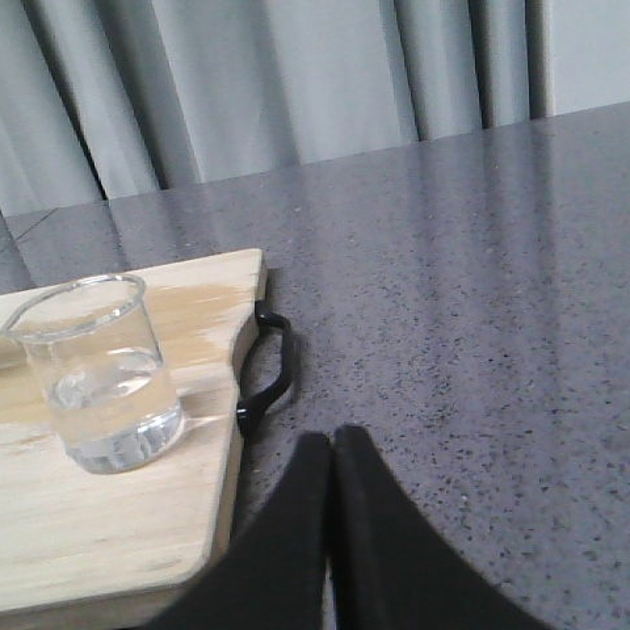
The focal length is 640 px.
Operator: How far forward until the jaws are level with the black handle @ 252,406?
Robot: 13.9 cm.
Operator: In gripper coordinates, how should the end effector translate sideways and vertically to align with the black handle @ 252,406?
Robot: Left 3.5 cm, down 6.5 cm.
